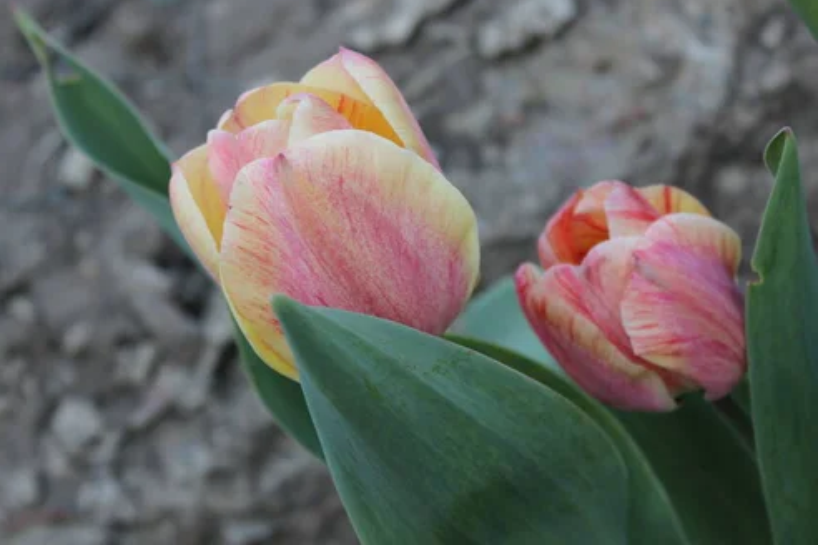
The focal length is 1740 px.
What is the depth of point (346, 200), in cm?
28.9
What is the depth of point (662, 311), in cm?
31.5
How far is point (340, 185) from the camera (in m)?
0.287
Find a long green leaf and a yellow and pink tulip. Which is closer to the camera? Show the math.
Long green leaf: at (145, 185), depth ≈ 38.9 cm
Yellow and pink tulip: at (326, 206), depth ≈ 28.9 cm
Comparison: 28.9 < 38.9
Closer: yellow and pink tulip
